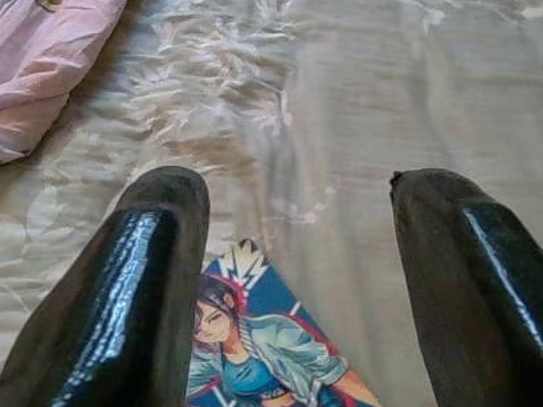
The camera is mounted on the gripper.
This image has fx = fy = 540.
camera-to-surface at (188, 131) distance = 47cm.
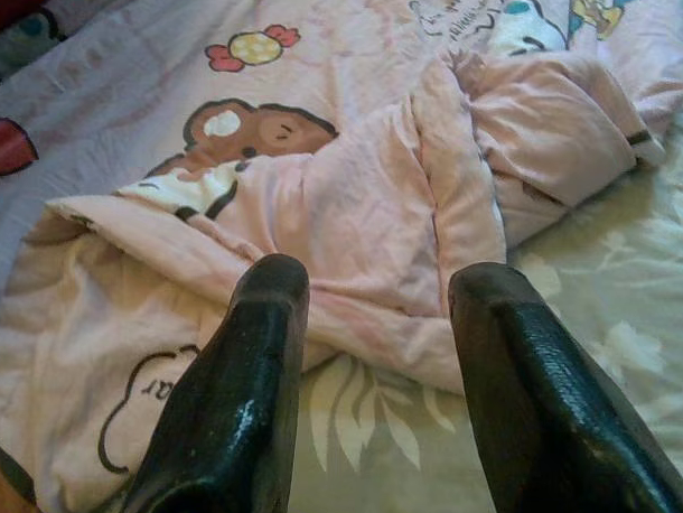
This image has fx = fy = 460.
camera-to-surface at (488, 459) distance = 8cm.
